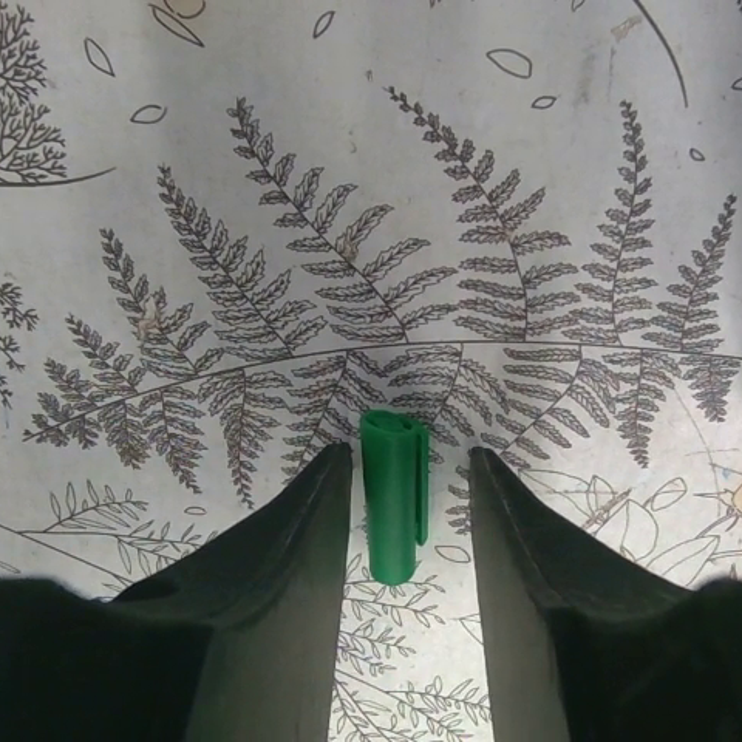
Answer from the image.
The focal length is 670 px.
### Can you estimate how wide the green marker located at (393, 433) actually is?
I'd say 14 millimeters.

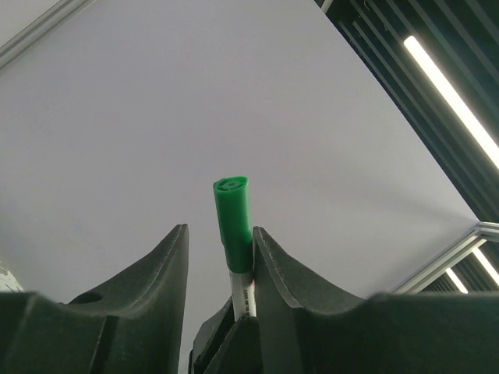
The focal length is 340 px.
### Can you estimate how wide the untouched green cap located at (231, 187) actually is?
I'd say 11 millimeters.

